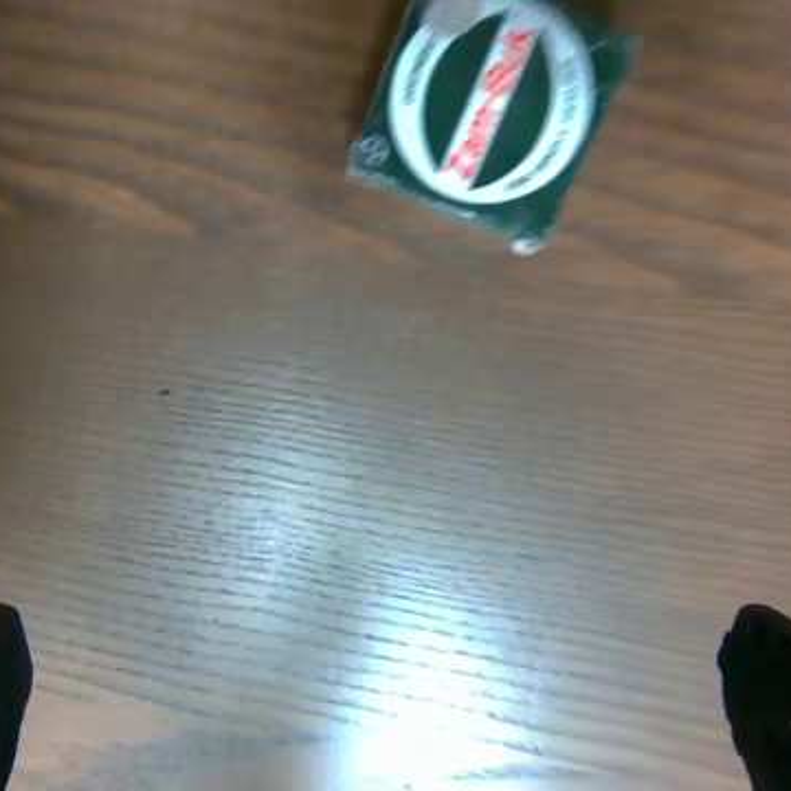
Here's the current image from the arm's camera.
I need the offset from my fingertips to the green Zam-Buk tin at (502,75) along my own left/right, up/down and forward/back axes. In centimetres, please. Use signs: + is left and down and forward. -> [-3.7, -6.6, 14.4]
